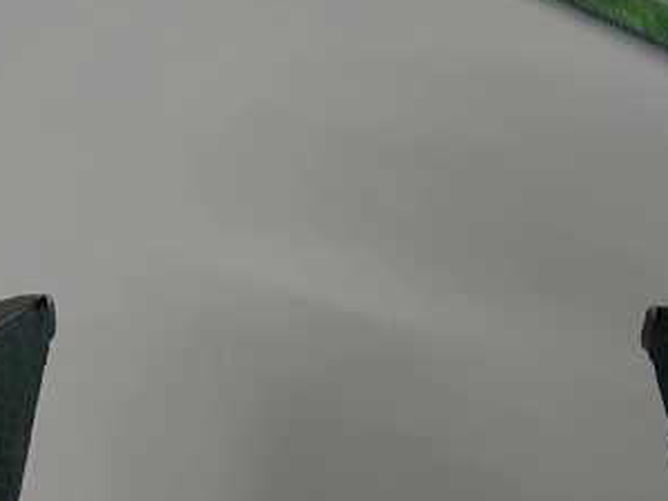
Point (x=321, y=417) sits 12.9cm from the camera.
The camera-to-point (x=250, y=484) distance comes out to 12.0cm.
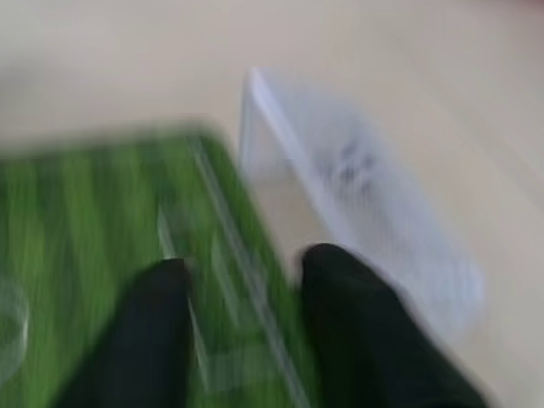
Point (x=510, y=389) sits 21.8cm from the camera.
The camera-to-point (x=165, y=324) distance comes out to 7.1cm.
